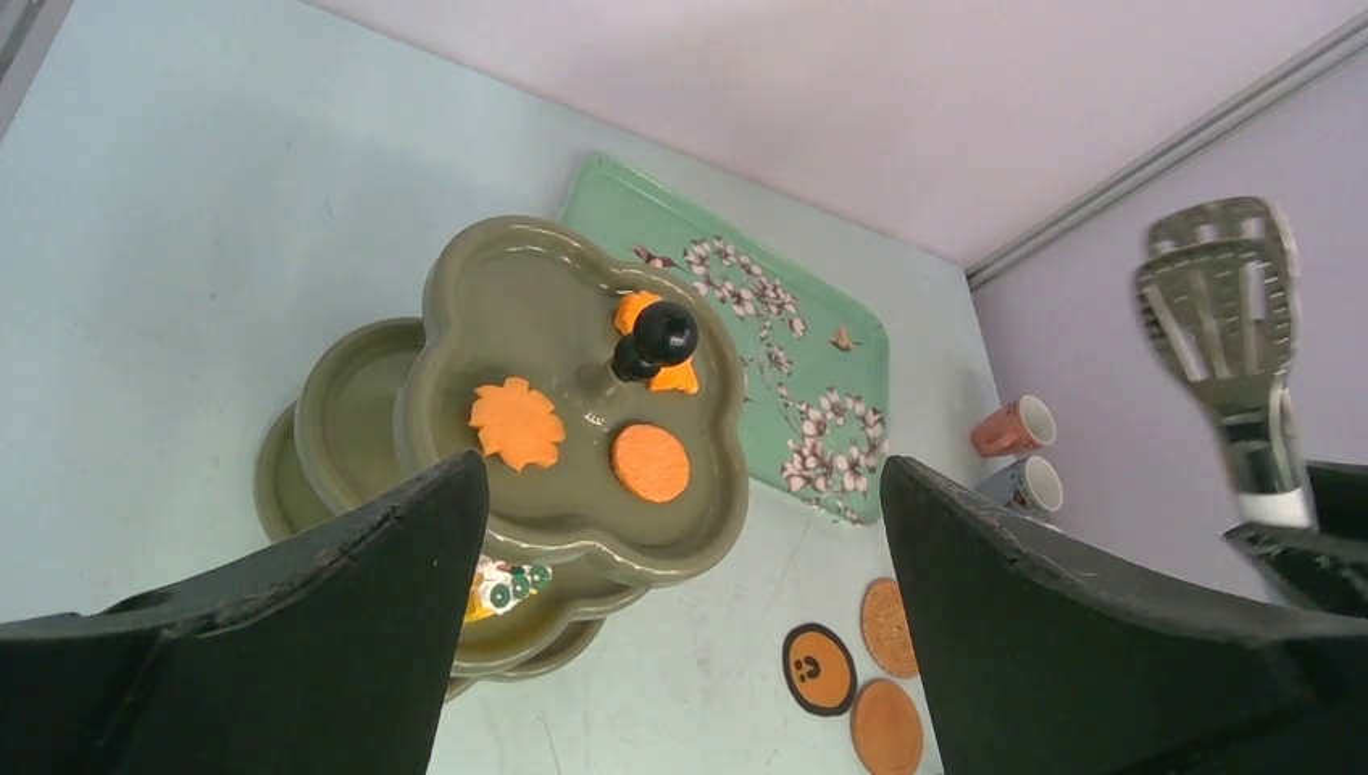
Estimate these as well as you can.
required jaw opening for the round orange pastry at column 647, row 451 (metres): 0.043
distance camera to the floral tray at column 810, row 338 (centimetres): 84.9
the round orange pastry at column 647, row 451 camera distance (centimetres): 35.2
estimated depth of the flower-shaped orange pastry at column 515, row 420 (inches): 12.1
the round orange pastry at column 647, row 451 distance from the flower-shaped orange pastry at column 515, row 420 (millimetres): 73
